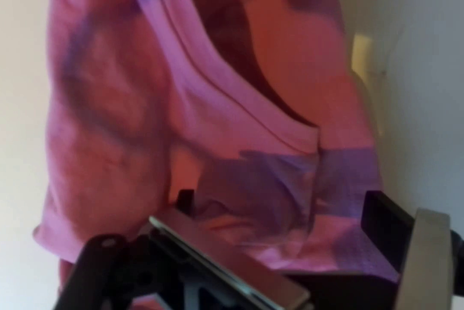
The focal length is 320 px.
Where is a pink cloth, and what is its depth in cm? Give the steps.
Position in the image: (223, 128)
Endpoints: (46, 144), (372, 136)
Size in pixels = √((372 - 46)² + (144 - 136)²) = 326 px
Physical size ≈ 15.5 cm
Depth = focal length · physical size / size in pixels = 320 · 15.5 / 326 = 15.2 cm
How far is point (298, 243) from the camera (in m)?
0.167
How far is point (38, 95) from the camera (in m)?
0.188
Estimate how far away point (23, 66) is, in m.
0.183
